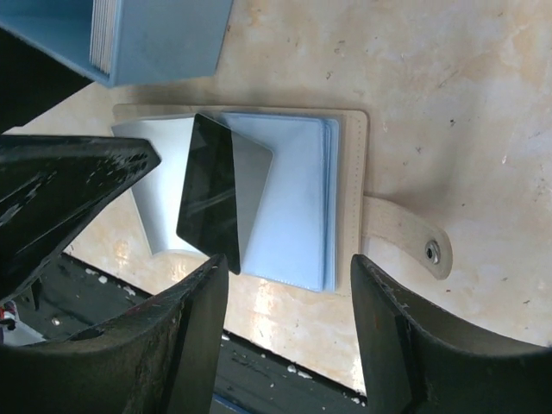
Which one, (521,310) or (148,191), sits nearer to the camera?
(521,310)

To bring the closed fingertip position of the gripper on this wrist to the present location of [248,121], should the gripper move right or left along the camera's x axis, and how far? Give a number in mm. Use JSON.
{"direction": "left", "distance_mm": 20}

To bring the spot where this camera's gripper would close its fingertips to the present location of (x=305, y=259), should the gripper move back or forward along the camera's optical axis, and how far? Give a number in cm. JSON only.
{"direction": "forward", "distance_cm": 5.6}

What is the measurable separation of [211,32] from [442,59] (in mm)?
112

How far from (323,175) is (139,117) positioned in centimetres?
12.4

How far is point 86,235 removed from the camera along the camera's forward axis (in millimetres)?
324

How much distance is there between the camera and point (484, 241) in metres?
0.164

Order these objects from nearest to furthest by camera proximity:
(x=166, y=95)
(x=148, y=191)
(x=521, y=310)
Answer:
1. (x=521, y=310)
2. (x=166, y=95)
3. (x=148, y=191)

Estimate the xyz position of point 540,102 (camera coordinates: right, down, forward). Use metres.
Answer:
(0.103, -0.041, 0.138)

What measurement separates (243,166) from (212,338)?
109 millimetres

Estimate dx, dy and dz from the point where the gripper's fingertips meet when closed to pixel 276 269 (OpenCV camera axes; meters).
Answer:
(-0.005, 0.015, 0.068)

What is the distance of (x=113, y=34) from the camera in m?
0.140

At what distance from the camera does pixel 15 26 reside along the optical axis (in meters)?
0.172

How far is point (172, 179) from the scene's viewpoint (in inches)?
9.57

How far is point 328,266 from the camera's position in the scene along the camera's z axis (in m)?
0.203

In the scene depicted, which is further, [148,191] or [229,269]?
[148,191]

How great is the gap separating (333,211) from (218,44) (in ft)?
0.348

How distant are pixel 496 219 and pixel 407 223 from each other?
3.9 centimetres

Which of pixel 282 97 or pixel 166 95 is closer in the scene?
pixel 282 97

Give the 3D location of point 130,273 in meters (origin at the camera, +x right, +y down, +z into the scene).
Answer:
(-0.118, 0.054, 0.310)

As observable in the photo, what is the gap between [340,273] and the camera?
20.8 centimetres

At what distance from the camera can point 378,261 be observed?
195mm

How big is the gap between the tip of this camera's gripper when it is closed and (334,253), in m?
0.055

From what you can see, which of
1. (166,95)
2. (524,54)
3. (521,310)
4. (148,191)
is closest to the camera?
(524,54)

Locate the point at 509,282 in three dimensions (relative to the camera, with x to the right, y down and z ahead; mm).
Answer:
(108, 35, 164)

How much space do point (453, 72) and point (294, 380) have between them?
0.695 feet

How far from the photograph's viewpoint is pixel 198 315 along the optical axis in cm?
10.0
